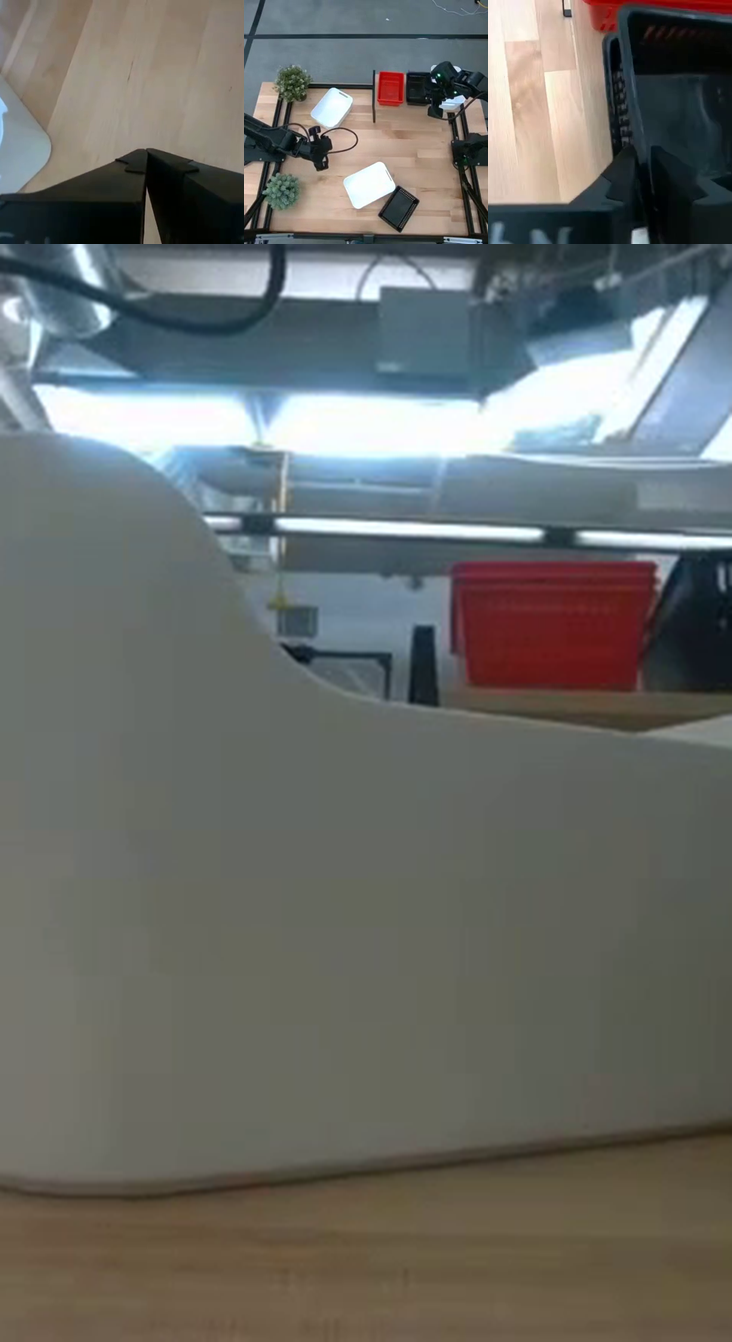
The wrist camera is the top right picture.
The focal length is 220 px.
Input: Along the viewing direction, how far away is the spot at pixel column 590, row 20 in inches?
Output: 13
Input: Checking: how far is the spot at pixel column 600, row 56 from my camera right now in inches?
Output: 13
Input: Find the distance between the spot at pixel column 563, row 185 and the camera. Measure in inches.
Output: 12
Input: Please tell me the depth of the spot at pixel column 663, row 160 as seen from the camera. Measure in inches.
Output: 3
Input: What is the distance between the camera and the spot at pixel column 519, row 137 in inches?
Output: 12
